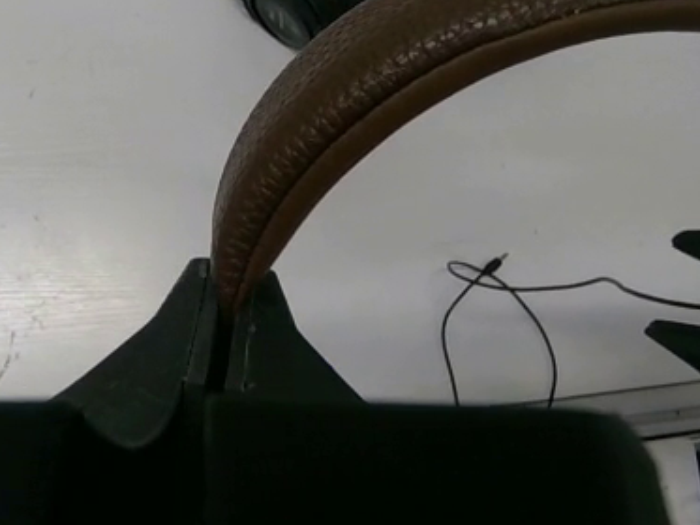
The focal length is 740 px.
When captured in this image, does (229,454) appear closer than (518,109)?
Yes

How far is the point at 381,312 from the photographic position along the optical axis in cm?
59.6

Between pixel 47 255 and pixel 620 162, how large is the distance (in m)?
0.49

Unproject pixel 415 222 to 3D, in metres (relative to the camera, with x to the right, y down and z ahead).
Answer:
(0.053, -0.034, 0.614)

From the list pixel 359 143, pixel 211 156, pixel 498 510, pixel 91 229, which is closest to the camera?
pixel 498 510

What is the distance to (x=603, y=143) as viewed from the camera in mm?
679

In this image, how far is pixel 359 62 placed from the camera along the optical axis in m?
0.11

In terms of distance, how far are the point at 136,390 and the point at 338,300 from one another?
505mm

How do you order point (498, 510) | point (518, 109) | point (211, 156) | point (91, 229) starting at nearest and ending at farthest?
point (498, 510) → point (91, 229) → point (211, 156) → point (518, 109)

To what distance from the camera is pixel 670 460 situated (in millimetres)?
645

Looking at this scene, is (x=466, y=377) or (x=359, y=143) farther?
(x=466, y=377)

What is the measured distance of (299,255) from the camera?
0.58 meters

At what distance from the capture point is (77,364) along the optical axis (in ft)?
1.71

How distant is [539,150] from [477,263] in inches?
4.69

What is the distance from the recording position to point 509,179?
645 millimetres

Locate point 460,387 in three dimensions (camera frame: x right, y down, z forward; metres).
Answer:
(0.086, 0.098, 0.608)

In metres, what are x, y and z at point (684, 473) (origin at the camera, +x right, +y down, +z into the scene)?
(0.269, 0.170, 0.648)

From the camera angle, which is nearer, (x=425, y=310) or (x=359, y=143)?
(x=359, y=143)

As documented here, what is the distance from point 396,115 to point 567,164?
59.1cm

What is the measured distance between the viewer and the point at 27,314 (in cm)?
51.4

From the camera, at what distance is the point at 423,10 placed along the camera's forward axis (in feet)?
0.35
